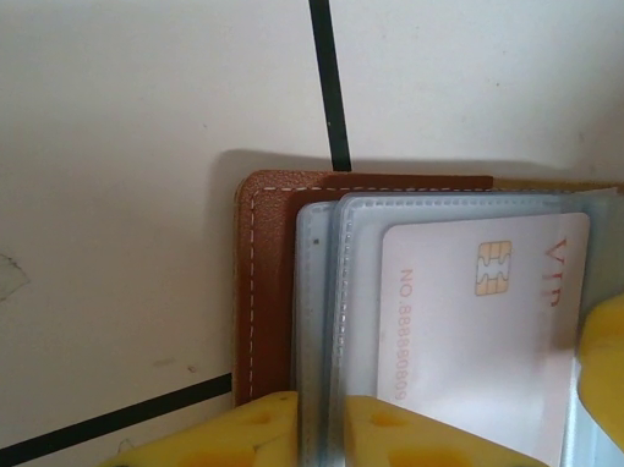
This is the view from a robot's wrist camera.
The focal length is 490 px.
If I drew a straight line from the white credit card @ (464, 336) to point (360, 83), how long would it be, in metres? 0.055 metres
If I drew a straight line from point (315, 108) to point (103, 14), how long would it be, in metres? 0.038 metres
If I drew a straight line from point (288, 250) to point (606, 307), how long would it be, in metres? 0.075 metres
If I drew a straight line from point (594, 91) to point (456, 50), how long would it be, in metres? 0.041 metres
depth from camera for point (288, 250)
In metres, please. 0.087 metres
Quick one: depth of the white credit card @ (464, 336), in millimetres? 99 millimetres
